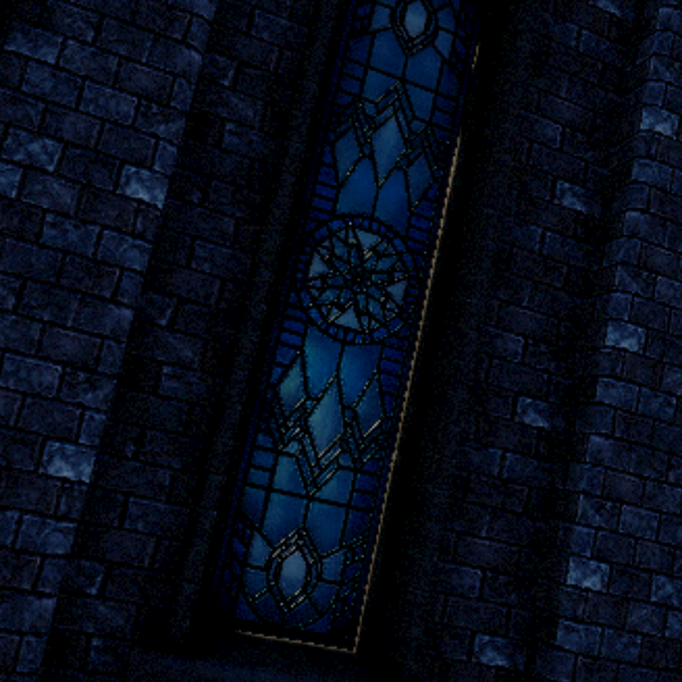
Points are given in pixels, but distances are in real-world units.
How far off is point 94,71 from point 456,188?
7.94 ft

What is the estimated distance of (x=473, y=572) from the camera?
4119 mm

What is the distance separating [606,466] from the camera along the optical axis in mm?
4181

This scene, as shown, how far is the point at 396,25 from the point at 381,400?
2.61 m

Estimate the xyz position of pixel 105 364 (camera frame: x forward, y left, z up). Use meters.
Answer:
(3.32, 1.21, -0.13)

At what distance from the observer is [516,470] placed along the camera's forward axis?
14.1 feet

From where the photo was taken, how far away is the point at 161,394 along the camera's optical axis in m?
3.66

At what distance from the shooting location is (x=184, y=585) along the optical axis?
11.3 feet

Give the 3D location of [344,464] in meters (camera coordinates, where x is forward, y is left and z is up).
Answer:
(4.25, -0.01, -0.80)

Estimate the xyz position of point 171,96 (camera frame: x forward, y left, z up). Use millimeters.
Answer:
(3619, 930, 1317)

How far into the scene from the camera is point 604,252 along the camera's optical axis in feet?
15.2

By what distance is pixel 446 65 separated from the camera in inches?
192

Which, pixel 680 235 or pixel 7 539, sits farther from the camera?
pixel 680 235

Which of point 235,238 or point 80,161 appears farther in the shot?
point 235,238

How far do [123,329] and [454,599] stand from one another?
2.54 metres

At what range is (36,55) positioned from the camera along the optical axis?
3.42 m

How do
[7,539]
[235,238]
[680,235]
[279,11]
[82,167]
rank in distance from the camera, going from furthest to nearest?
[680,235] → [279,11] → [235,238] → [82,167] → [7,539]

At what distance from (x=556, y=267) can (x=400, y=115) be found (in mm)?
1483

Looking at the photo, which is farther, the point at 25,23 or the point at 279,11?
the point at 279,11

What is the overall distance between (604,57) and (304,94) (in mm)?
2308

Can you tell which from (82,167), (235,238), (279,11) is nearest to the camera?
(82,167)

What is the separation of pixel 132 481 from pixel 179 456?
0.29m

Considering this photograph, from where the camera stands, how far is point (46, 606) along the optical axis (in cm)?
309
